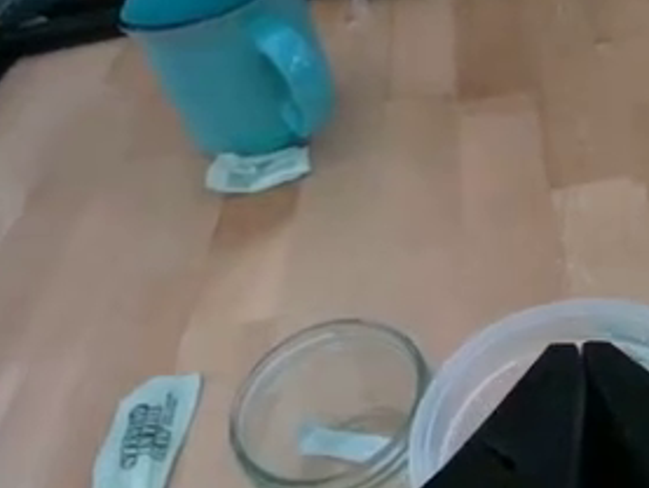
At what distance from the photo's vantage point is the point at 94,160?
21.34 inches

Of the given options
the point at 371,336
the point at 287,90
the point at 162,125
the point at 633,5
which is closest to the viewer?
the point at 371,336

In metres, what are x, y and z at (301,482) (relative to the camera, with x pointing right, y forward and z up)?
(-0.007, 0.279, -0.085)

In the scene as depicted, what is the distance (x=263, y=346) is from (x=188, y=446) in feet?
0.183

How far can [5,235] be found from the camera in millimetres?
506

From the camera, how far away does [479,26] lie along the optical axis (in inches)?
20.88

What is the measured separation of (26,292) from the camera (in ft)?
1.494

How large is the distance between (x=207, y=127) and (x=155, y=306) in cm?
11.9

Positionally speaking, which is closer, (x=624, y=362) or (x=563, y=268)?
(x=624, y=362)

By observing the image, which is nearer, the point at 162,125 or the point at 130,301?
the point at 130,301

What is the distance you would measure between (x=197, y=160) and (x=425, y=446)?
0.313 meters

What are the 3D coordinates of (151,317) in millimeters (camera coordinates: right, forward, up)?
(-83, 406, -37)

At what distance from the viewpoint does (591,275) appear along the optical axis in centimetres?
33.1

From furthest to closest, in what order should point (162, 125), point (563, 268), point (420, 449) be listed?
point (162, 125) > point (563, 268) > point (420, 449)

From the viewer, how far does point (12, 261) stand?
481 mm

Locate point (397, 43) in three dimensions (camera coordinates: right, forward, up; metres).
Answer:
(0.054, 0.546, 0.144)

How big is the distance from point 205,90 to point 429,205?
5.79 inches

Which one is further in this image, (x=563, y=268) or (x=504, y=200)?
(x=504, y=200)

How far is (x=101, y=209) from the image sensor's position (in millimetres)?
495

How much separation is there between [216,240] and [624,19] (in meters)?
0.301

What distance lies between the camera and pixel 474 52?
0.507 m

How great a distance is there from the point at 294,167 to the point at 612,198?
0.621 feet

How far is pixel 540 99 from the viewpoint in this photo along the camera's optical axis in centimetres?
44.3
